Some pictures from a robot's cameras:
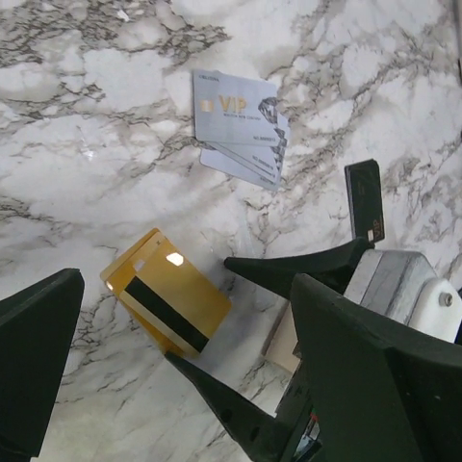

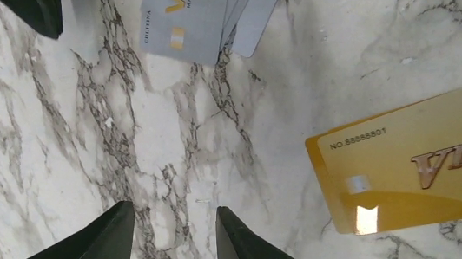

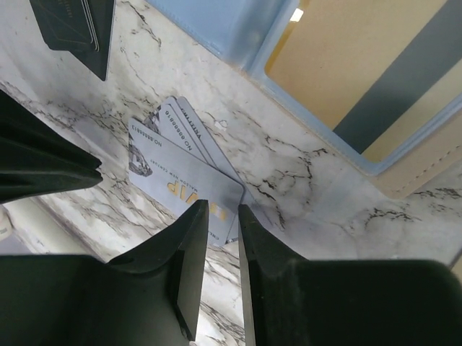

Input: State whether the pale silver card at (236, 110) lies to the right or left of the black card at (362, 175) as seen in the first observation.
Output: left
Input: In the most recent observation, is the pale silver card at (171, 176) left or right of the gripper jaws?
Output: left
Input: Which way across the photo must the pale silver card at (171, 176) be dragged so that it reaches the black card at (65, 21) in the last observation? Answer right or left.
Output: left
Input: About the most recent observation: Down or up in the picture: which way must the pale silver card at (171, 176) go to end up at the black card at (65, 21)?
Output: up
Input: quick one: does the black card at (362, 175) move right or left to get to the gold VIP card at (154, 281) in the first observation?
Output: left
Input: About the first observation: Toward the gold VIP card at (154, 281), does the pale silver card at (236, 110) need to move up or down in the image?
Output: down
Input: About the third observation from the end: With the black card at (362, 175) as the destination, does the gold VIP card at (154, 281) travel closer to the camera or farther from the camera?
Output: farther
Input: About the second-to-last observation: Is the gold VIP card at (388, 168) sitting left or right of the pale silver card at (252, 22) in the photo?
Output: right
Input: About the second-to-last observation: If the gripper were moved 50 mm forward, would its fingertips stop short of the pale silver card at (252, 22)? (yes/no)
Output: yes
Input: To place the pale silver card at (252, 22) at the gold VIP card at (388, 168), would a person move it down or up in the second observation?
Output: down
